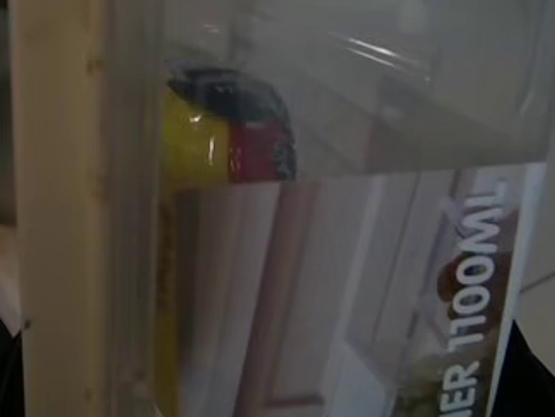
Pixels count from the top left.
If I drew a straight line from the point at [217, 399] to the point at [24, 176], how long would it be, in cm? About 3.1 centimetres, straight-line.
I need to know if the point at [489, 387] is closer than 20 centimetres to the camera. yes
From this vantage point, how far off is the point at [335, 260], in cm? The depth is 6.9 centimetres.
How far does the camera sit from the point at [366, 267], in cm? Looks like 7.0 centimetres.
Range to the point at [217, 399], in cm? That's 7.3 centimetres.
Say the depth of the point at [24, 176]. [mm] Roughly 60 millimetres.
